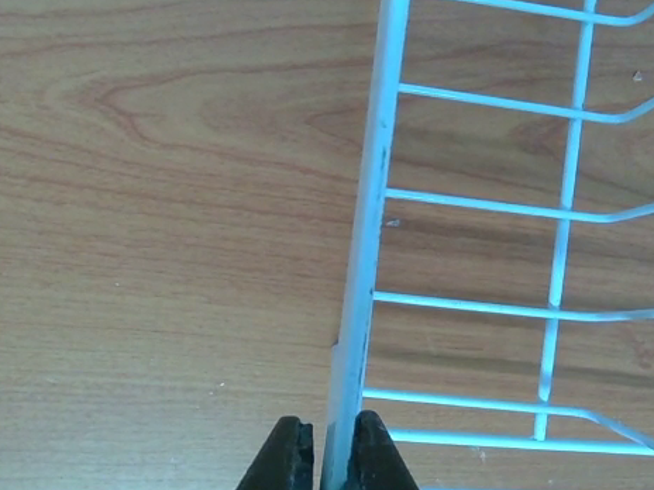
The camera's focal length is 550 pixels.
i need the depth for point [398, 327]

189 mm

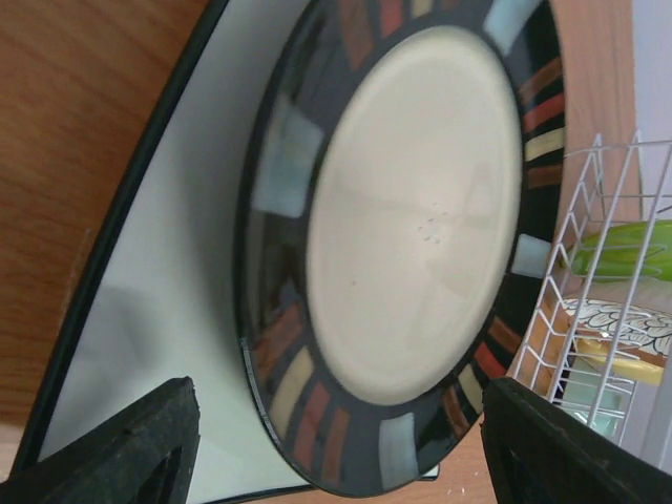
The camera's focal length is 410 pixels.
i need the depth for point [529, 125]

216 mm

